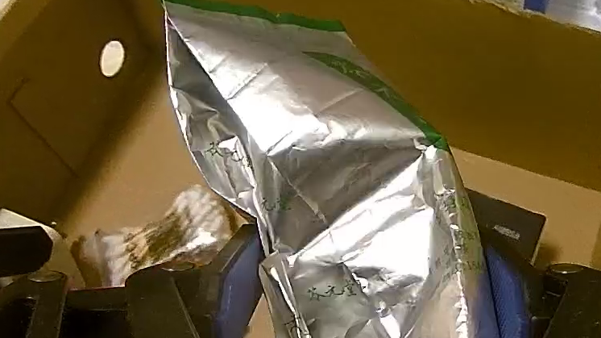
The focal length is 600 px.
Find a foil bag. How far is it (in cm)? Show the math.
Position in the image: (340, 209)
Edge pixels: (257, 223), (447, 149)
Span in pixels = √((447 - 257)² + (223 - 149)²) = 204 px
Physical span ≈ 4.6 cm
Distance = focal length · physical span / span in pixels = 600 · 4.6 / 204 = 13.5 cm
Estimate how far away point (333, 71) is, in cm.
14.4
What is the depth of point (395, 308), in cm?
12.3
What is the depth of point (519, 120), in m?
0.311
